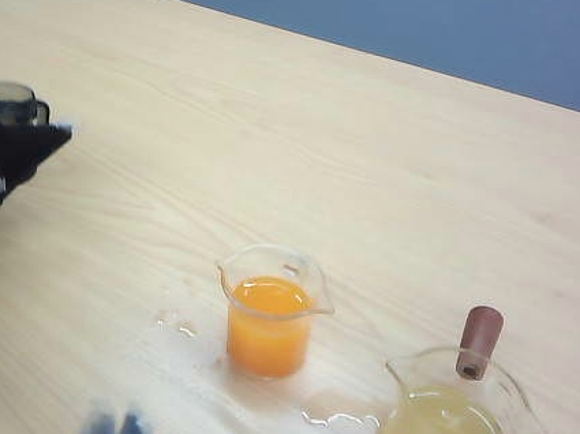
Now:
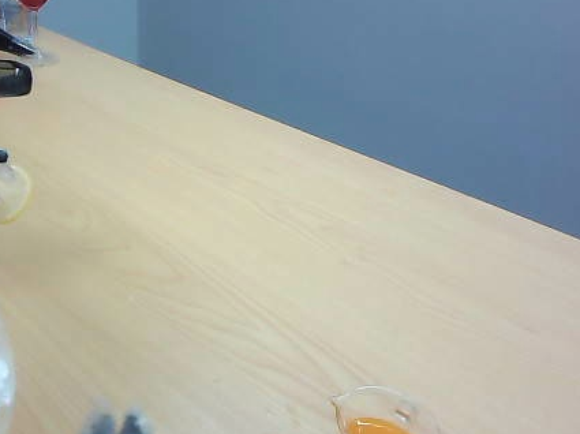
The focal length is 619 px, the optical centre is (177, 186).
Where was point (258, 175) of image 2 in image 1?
[154, 55]
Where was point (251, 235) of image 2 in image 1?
[147, 117]
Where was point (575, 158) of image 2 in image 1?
[482, 10]
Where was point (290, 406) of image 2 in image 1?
[187, 279]
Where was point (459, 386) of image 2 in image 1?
[353, 237]
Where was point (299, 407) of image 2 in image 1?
[196, 279]
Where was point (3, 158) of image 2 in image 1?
moved
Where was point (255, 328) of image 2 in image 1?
[152, 209]
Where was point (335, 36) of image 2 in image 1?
out of view
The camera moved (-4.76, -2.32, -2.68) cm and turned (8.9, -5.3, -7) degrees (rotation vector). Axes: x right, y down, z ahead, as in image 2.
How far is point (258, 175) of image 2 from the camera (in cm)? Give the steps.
Same point in image 1: (154, 55)
Lens distortion: small
With the camera's turn undone = (154, 55) rotated by (-8.9, 5.3, 7) degrees = (221, 154)
Parallax in x = 221 - 258 = -37 px
Pixels from centre = 221 - 177 = 44 px
Depth = (focal length * move right - pixels from centre * move ahead) / parallax = (619 * (-4.76) - 44 * (-2.68)) / (-37) = (-2946.44 - (-117.92)) / (-37) = -2828.52 / (-37) = 76.4 cm
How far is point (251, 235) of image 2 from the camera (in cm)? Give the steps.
Same point in image 1: (147, 117)
Lens distortion: small
With the camera's turn undone = (147, 117) rotated by (-8.9, 5.3, 7) degrees = (207, 214)
Parallax in x = 207 - 251 = -44 px
Pixels from centre = 207 - 177 = 30 px
Depth = (focal length * move right - pixels from centre * move ahead) / parallax = (619 * (-4.76) - 30 * (-2.68)) / (-44) = (-2946.44 - (-80.4)) / (-44) = -2866.04 / (-44) = 65.1 cm
